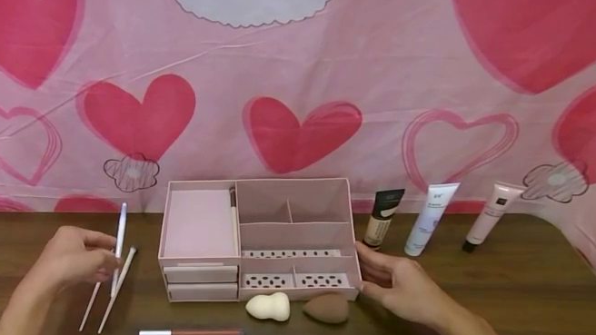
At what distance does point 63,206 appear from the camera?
651 millimetres

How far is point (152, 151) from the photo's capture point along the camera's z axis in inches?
23.52

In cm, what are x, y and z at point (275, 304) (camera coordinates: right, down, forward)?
(-2.7, 19.1, 52.0)

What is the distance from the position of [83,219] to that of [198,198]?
27.2 cm

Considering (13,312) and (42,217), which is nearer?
(13,312)

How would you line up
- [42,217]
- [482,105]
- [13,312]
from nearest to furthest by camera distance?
[13,312]
[482,105]
[42,217]

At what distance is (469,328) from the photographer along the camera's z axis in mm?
450

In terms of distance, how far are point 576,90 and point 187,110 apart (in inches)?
18.87

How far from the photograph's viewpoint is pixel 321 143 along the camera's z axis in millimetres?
607

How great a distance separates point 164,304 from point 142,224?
0.571 feet

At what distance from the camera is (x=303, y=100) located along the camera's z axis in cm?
55.4

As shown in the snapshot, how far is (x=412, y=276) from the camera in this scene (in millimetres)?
505

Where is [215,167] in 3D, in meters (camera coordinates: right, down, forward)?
(-0.123, -0.001, 0.627)

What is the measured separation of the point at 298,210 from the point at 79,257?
331 mm

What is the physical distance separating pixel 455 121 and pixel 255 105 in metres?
0.263

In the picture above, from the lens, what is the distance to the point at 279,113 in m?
0.567

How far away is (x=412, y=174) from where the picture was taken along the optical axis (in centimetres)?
67.3

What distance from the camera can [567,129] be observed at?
2.135ft

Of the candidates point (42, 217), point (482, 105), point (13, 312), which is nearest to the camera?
point (13, 312)

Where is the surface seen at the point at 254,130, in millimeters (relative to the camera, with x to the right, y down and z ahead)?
(-59, -55, 582)

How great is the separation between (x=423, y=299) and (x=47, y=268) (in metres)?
0.403

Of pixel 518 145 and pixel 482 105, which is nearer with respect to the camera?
pixel 482 105
